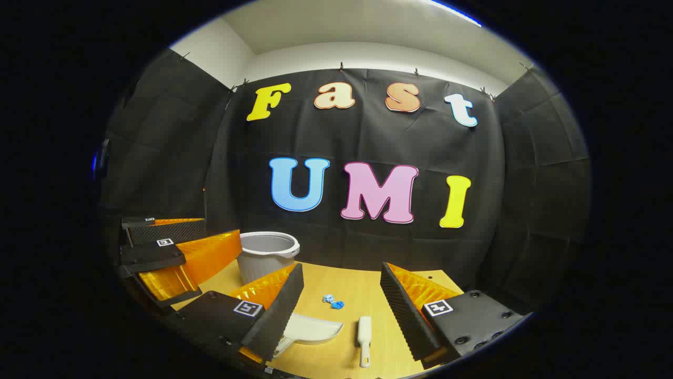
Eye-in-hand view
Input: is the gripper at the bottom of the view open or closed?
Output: the gripper is open, with a wide gap between its jaws.
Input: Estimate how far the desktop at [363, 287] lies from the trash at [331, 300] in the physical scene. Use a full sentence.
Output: The desktop at [363, 287] lies at a distance from the trash at [331, 300] of about 17 cm.
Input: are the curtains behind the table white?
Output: no, they're black
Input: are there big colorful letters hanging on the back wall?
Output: yes, there are
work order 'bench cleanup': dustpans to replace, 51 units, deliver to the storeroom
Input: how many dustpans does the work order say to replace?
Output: the work order says to replace 51 units.
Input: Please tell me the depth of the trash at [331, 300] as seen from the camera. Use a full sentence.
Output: The estimated depth of the trash at [331, 300] from the camera is 48 cm.
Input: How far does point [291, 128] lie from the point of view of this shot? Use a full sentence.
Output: Point [291, 128] appears at a camera distance of 81 cm.
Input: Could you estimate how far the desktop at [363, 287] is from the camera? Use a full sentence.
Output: The z-distance from the camera to the desktop at [363, 287] is 59 cm.
